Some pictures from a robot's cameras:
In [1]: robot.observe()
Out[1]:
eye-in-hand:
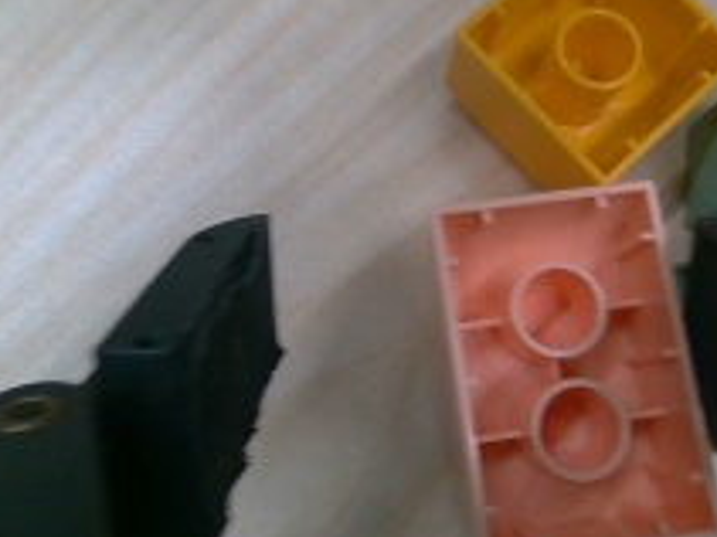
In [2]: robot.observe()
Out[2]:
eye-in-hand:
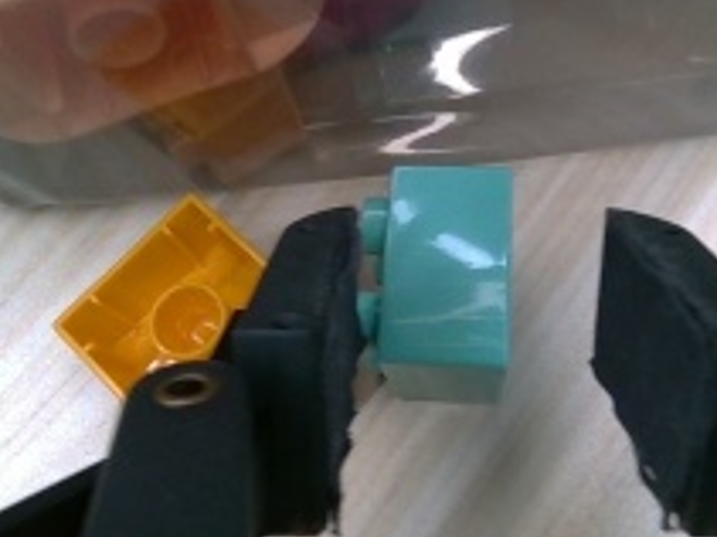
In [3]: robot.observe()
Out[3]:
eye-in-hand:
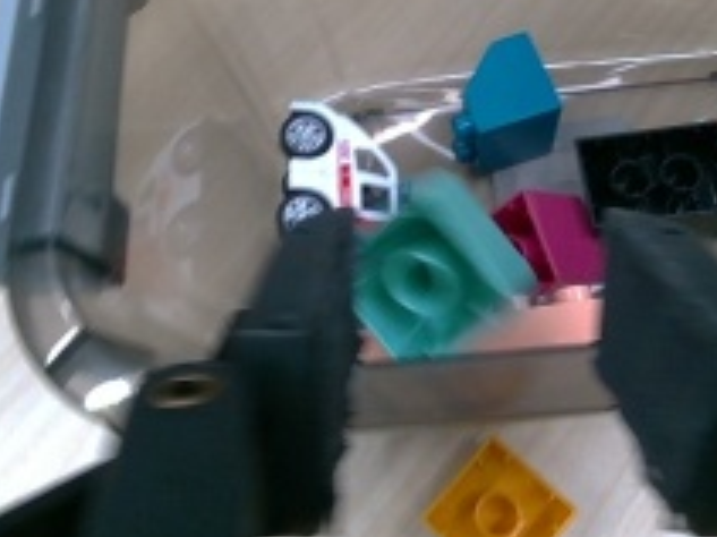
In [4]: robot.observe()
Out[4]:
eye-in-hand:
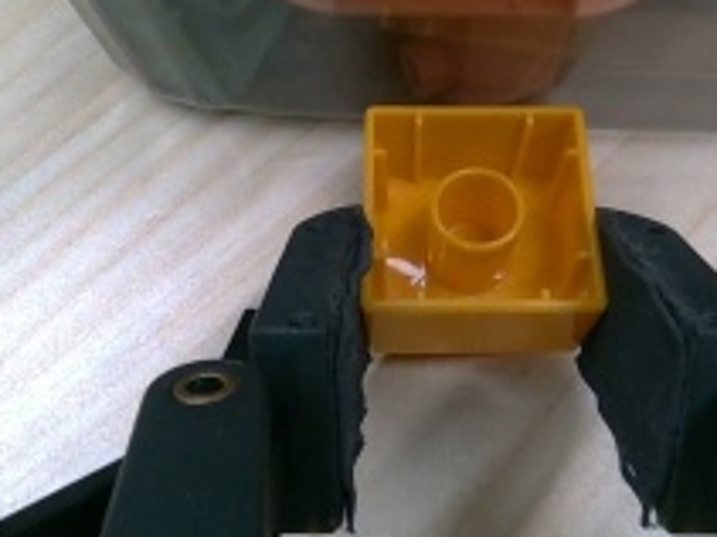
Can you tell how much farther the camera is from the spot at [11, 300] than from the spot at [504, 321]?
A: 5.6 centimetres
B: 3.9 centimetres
B: 3.9 centimetres
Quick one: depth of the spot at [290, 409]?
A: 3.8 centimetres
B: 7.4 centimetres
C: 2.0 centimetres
B: 7.4 centimetres
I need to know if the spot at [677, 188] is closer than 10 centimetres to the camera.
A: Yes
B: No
B: No
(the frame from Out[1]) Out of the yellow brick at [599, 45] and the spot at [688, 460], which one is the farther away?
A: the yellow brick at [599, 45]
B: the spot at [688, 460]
A: the yellow brick at [599, 45]
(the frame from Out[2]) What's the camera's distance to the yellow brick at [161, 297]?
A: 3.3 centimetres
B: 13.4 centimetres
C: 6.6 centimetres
B: 13.4 centimetres
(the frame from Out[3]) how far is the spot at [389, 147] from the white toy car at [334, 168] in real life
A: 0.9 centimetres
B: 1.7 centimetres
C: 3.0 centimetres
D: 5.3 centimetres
D: 5.3 centimetres
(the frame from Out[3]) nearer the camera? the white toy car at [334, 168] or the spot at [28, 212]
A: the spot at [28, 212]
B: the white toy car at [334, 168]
A: the spot at [28, 212]
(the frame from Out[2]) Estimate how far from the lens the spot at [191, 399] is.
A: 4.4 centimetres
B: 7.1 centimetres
B: 7.1 centimetres
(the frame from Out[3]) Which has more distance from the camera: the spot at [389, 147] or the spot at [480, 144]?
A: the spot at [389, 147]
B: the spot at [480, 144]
A: the spot at [389, 147]
